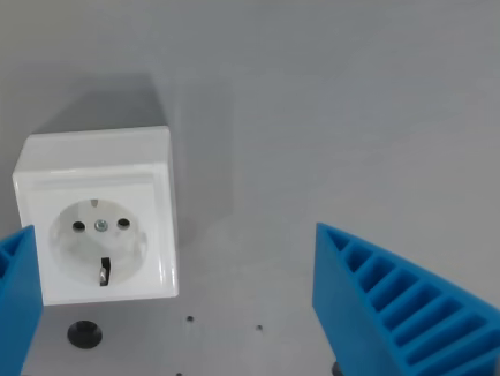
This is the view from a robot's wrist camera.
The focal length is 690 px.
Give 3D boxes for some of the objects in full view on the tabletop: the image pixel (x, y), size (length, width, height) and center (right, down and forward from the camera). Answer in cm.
- white power socket: [99, 205]; [6.1, 6.1, 5.0]; [-6.3, 1.0, 29.5] cm

